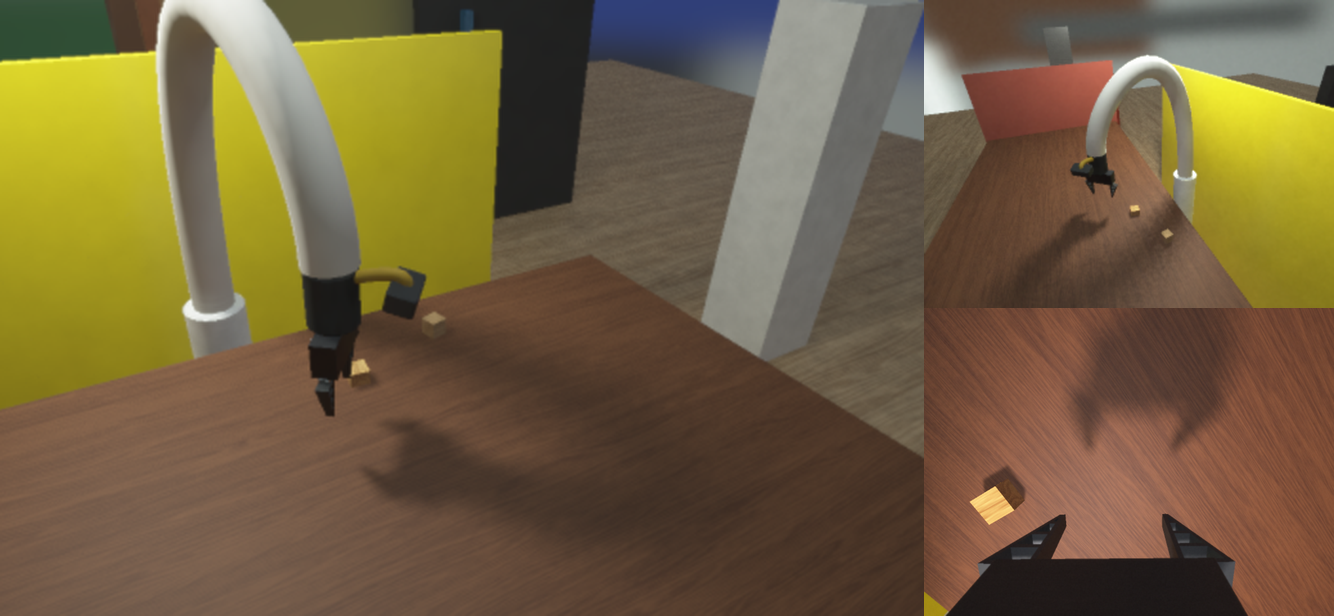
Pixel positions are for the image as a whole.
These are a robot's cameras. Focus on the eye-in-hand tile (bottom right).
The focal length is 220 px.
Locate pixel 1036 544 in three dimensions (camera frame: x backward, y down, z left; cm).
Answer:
(-11.4, 4.3, 4.8)

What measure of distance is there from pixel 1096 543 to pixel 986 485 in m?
0.122

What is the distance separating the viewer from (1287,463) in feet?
0.672

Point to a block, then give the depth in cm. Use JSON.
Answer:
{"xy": [998, 502], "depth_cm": 19.2}

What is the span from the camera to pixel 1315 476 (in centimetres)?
20.8

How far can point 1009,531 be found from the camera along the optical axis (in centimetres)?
22.3

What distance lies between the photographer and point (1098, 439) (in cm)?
19.9

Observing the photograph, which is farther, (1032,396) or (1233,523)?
(1233,523)

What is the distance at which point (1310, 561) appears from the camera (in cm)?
23.4

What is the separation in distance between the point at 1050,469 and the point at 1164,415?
0.386 feet

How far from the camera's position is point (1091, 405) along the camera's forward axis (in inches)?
7.50

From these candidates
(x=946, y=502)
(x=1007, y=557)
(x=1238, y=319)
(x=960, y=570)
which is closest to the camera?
(x=1007, y=557)

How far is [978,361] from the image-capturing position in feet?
0.594

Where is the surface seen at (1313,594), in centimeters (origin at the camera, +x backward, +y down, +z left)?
(-24.5, 14.8, -20.7)

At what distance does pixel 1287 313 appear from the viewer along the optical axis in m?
0.173

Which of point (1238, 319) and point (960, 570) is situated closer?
point (1238, 319)

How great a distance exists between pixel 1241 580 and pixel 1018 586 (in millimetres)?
245

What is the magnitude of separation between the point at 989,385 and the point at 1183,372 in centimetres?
16.5
